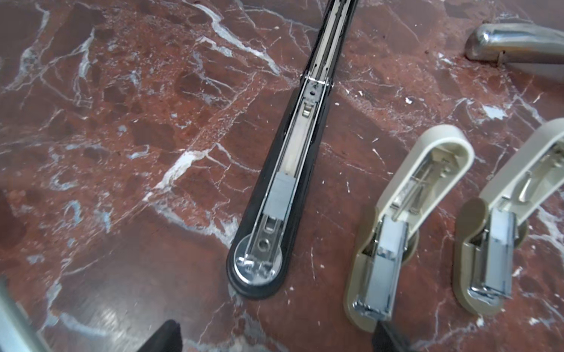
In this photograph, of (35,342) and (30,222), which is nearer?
(35,342)

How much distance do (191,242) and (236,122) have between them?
92 millimetres

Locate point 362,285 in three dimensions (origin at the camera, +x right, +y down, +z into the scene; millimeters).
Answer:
(47, 60, 146)

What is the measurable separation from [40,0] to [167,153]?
20.4cm

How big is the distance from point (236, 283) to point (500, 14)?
38.4 cm

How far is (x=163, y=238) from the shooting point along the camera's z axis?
157 millimetres

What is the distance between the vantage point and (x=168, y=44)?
22.8cm

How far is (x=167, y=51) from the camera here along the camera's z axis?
0.736 feet

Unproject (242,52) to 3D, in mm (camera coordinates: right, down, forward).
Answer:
(-36, -104, 233)

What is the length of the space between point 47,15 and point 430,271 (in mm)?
369

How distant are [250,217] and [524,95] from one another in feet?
0.913

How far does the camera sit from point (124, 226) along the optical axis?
0.157 meters

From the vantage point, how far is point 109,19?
23.4 cm

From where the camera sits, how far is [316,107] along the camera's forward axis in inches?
6.96

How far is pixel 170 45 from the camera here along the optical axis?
0.746ft

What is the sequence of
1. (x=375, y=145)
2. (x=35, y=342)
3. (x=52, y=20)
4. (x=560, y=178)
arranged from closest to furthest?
(x=35, y=342), (x=560, y=178), (x=375, y=145), (x=52, y=20)

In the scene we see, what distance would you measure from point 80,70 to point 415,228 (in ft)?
0.889

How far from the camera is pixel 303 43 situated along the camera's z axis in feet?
0.808

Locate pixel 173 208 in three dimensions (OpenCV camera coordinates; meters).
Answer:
(-0.072, 0.020, 0.166)

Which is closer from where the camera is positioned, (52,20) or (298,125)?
(298,125)

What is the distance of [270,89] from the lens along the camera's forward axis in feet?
0.715

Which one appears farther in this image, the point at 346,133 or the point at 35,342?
the point at 346,133

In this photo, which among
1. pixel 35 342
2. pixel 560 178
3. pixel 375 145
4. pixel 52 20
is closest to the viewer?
pixel 35 342
